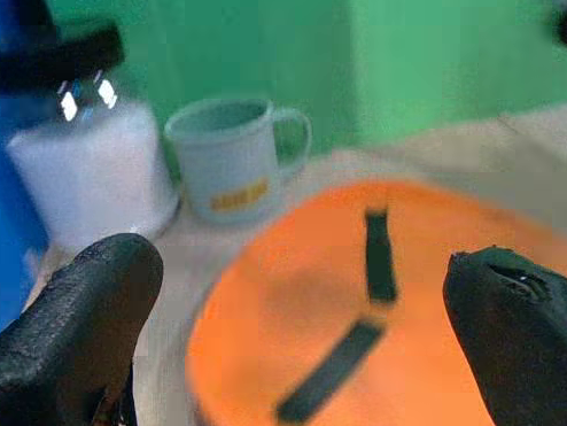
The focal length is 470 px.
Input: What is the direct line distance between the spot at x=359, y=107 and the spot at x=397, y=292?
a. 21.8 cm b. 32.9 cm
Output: a.
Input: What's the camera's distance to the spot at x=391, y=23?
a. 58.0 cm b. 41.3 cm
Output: b.
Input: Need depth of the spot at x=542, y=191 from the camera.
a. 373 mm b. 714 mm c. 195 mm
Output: a.
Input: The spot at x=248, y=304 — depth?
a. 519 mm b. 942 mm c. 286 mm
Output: c.
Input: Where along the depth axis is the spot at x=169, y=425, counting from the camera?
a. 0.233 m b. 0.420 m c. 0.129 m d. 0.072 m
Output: a.
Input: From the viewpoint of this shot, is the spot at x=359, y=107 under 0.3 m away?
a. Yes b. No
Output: b.
